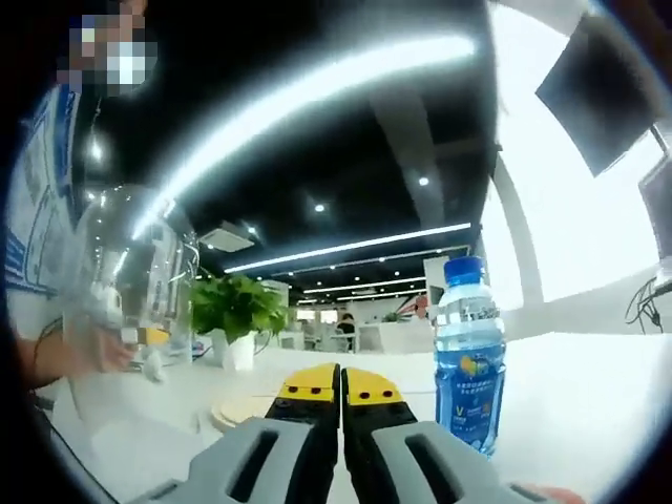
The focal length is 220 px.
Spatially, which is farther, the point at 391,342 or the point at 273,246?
the point at 273,246

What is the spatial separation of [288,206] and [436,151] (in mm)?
2297

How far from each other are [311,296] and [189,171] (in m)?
4.340

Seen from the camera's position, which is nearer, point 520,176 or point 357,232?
point 520,176

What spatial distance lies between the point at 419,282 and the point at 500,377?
18.490 feet

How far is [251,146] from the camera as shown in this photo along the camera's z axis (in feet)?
7.409

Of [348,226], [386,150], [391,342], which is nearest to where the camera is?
[391,342]

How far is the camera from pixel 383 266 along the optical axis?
5.426 meters

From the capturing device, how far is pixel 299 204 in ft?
10.933

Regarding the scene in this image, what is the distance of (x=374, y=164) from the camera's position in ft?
8.640

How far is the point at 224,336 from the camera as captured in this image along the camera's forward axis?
0.560 m

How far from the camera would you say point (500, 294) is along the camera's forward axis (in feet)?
9.223

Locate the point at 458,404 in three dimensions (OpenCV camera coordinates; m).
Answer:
(0.092, 0.118, 0.135)

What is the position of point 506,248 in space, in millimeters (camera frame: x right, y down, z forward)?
(2173, -146, 2439)

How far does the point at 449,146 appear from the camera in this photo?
89.78 inches

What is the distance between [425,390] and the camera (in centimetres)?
38.8

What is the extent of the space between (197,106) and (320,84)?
51.38 inches

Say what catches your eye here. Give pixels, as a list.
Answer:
- white table (588, 399)
